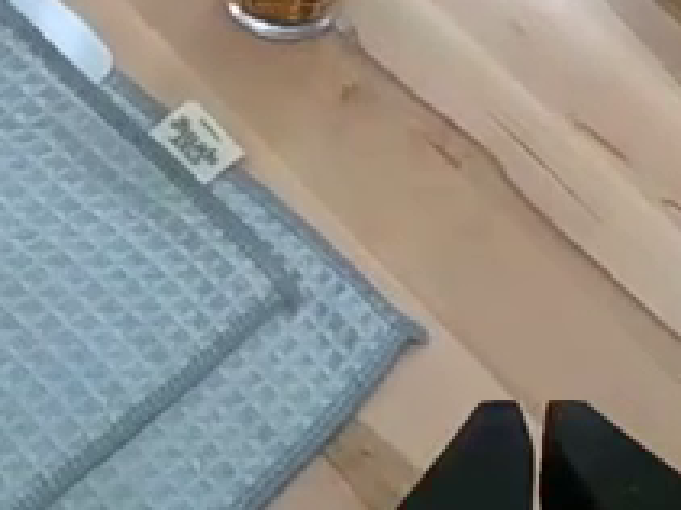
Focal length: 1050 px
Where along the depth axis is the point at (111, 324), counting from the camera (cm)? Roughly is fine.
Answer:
roughly 30 cm
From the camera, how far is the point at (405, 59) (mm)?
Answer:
roughly 366 mm
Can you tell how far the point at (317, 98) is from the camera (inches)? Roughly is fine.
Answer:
roughly 14 in
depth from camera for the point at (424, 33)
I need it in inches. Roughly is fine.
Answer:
roughly 15 in
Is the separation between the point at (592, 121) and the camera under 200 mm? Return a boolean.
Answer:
false
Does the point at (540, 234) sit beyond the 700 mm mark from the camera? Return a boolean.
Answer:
false
